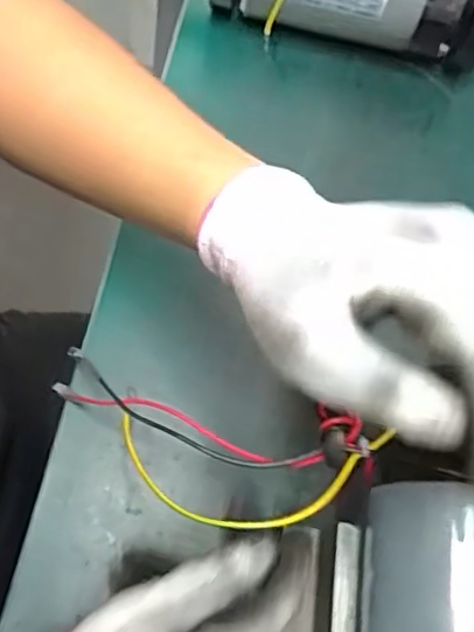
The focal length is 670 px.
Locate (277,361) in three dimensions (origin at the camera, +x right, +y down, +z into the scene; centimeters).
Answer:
(1.4, 1.9, 26.2)

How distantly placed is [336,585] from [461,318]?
18.3 centimetres

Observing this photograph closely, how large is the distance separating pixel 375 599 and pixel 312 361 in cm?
13.7

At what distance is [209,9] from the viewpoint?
594mm

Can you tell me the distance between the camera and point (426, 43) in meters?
0.57

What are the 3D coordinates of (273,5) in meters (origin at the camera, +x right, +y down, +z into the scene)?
(0.023, -0.227, 0.549)

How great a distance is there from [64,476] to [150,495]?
0.06m

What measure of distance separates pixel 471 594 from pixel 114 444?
0.23m

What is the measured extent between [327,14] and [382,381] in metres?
0.41

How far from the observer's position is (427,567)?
297 millimetres

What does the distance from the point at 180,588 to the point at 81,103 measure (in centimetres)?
25.4

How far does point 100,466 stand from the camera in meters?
0.43

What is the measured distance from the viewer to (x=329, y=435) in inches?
12.95

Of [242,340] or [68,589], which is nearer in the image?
[68,589]

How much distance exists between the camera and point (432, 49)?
22.80 inches

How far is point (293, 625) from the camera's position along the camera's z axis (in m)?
0.36

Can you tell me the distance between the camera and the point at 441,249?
0.24 meters

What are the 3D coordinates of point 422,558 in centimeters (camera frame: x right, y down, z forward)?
(8.2, 11.1, 30.0)

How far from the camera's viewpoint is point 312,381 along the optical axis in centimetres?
25.2

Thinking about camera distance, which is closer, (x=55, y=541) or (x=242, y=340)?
(x=55, y=541)
